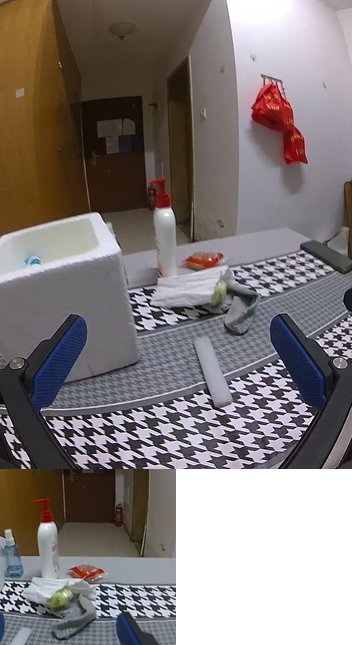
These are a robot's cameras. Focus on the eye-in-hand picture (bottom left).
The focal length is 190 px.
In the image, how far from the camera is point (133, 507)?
2772 millimetres

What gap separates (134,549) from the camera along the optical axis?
8.762 ft

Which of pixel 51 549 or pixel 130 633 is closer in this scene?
pixel 130 633

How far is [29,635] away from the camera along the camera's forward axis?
0.964 ft

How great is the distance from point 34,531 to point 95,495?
2102 mm

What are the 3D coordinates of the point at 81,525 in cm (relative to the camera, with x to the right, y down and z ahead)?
(-12.7, -62.4, 378.5)

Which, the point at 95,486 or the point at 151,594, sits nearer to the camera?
the point at 151,594

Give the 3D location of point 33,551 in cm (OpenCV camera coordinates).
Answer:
(-58.2, -6.4, 200.7)

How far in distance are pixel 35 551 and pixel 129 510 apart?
1738mm

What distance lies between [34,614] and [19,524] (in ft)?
4.629

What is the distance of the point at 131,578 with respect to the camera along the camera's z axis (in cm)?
47.7

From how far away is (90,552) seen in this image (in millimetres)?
2549

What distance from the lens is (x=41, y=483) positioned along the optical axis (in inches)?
87.70

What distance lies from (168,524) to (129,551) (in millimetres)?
1149

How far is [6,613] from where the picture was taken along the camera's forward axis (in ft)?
1.131

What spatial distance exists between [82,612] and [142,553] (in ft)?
6.668

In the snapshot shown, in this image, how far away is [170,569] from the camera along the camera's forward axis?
0.525 m

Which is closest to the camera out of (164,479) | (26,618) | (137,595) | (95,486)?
(26,618)

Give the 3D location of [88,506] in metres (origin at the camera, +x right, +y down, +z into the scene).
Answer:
(0.019, -1.024, 3.837)

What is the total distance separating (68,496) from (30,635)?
12.283ft

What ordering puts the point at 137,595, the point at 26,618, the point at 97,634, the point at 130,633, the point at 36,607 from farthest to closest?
the point at 137,595, the point at 36,607, the point at 26,618, the point at 97,634, the point at 130,633

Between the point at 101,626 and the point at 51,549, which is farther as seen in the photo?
the point at 51,549

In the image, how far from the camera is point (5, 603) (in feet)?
1.225
